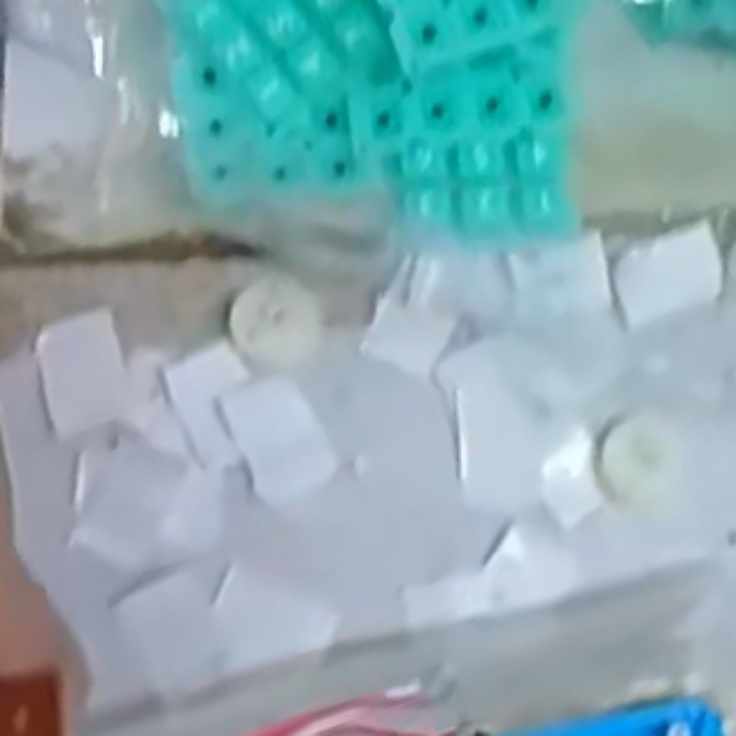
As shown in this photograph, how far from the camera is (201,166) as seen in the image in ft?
1.104

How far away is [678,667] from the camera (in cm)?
29.7

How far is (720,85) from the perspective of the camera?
0.356 metres

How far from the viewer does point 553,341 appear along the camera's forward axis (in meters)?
0.345

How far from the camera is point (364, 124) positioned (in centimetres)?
33.6

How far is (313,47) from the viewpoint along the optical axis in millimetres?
329

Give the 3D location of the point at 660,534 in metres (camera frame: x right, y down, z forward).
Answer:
(0.073, 0.041, 0.337)

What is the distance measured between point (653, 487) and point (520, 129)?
97 mm

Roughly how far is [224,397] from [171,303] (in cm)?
3.1

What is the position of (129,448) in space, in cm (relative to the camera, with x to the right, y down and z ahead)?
(-5.9, 1.9, 34.5)

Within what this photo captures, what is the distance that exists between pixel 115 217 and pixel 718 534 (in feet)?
0.570

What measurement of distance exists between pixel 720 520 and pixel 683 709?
0.205 feet

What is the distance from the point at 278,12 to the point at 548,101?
0.073m

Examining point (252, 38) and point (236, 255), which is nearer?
point (252, 38)

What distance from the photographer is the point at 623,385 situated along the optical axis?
344 millimetres

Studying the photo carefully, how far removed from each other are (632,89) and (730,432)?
3.84 inches

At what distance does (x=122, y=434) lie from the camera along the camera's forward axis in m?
0.344

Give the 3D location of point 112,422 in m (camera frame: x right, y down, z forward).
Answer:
(-0.064, 0.013, 0.344)

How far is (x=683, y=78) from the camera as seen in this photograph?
359mm
